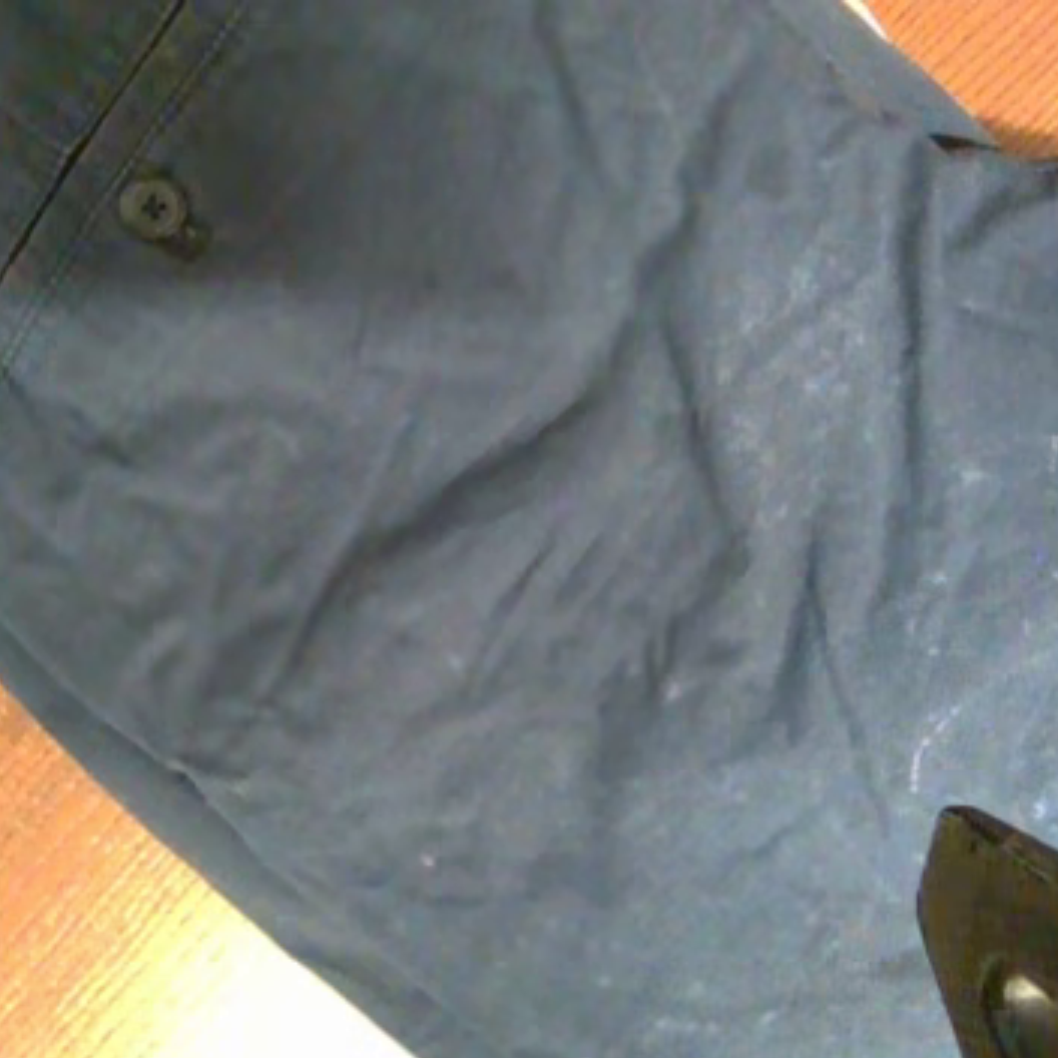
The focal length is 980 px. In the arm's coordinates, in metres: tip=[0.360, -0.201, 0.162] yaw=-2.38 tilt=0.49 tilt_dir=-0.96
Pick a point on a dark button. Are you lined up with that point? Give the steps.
Dark button: pixel (151, 196)
Spot straight below the gripper: (386, 708)
Offset right in the picture ≈ -0.058 m
Offset up in the picture ≈ 0.125 m
Picture right, in the arm's axes = (cos(yaw), sin(yaw)) = (cos(-2.38), sin(-2.38)) = (-0.724, -0.690)
Picture up, in the arm's axes = (-sin(yaw), cos(yaw)) = (0.690, -0.724)
Move = offset right × picture right + offset up × picture up = -0.058 × (-0.724, -0.690) + 0.125 × (0.690, -0.724) = (0.128, -0.050) m
Goal = tip + move = (0.360, -0.201) + (0.128, -0.050) = (0.488, -0.251) m
Length of the move = √(0.128² + (-0.050)²) = 0.137 m
Lined up (within 0.02 m)? 0.137 ≥ 0.02, so no
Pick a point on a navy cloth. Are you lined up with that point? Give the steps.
Navy cloth: pixel (599, 476)
Spot straight below the gripper: (386, 708)
Offset right in the picture ≈ 0.053 m
Offset up in the picture ≈ 0.059 m
Picture right, in the arm's axes = (cos(yaw), sin(yaw)) = (cos(-2.38), sin(-2.38)) = (-0.724, -0.690)
Picture up, in the arm's axes = (-sin(yaw), cos(yaw)) = (0.690, -0.724)
Move = offset right × picture right + offset up × picture up = 0.053 × (-0.724, -0.690) + 0.059 × (0.690, -0.724) = (0.002, -0.079) m
Goal = tip + move = (0.360, -0.201) + (0.002, -0.079) = (0.362, -0.280) m
Length of the move = √(0.002² + (-0.079)²) = 0.079 m
Lined up (within 0.02 m)? 0.079 ≥ 0.02, so no
